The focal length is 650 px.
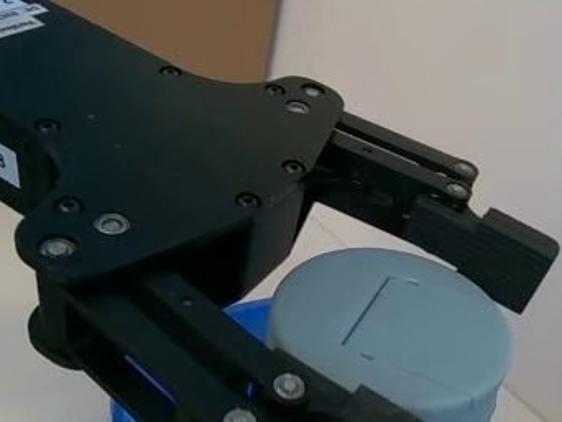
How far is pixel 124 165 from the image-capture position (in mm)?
123

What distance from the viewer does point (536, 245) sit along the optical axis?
142 millimetres

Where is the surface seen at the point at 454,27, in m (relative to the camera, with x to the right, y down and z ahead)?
(0.160, -0.169, 0.596)

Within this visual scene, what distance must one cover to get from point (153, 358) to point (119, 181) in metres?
0.036

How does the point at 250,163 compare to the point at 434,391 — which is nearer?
the point at 434,391

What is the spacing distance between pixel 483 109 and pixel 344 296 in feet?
1.631

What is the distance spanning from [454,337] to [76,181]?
0.073 meters

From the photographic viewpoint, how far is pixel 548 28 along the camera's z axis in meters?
0.514

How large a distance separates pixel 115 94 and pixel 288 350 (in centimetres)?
6.9

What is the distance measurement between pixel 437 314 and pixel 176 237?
4.9cm

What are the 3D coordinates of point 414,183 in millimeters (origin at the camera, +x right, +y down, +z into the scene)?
(32, -6, 151)

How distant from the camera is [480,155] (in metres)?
0.582

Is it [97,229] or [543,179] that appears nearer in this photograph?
[97,229]

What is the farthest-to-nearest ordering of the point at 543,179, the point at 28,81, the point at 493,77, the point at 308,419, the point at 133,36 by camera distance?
the point at 133,36
the point at 493,77
the point at 543,179
the point at 28,81
the point at 308,419

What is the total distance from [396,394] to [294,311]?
2.4 centimetres

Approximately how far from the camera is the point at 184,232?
0.112 meters

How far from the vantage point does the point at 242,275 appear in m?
0.129

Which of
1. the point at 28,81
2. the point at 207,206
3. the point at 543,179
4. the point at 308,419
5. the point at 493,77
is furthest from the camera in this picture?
the point at 493,77

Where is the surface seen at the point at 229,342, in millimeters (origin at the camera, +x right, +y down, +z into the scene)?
(-8, 21, 100)

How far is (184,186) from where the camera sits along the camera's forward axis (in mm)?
122

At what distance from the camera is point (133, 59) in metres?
0.154

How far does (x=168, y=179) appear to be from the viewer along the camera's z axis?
0.401 ft

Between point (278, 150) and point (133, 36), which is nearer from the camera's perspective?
point (278, 150)
